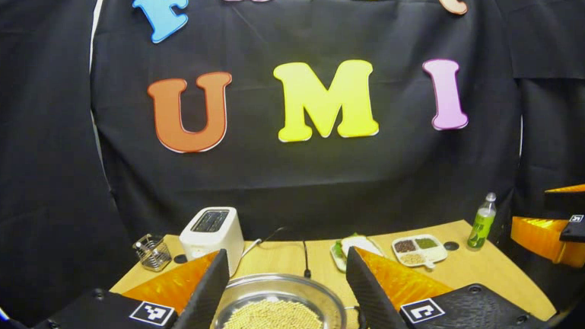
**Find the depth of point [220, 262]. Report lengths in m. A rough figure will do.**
0.13

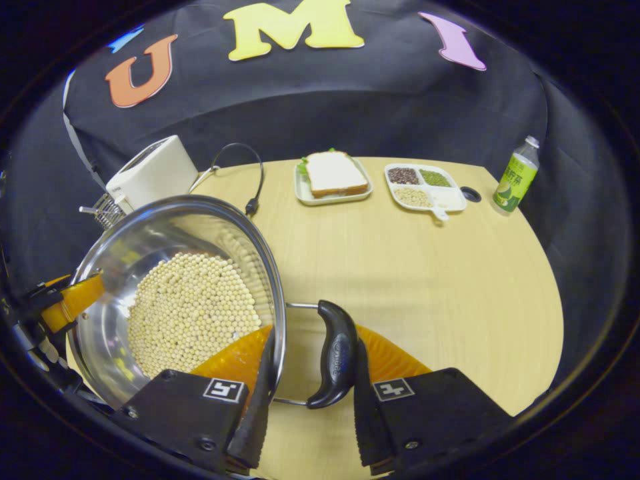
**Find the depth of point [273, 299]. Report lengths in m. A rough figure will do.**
0.12

